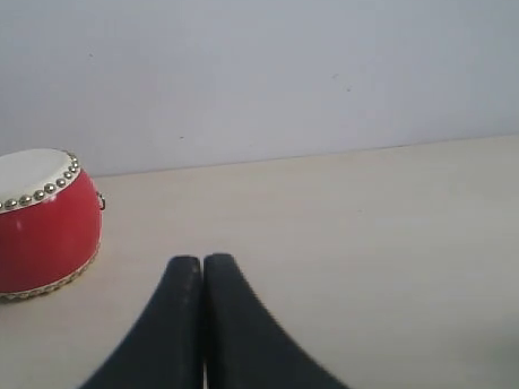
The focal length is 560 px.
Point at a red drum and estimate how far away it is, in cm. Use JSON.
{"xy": [25, 209], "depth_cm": 47.4}
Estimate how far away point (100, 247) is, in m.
0.560
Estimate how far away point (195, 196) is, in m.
0.639
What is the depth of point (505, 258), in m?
0.460
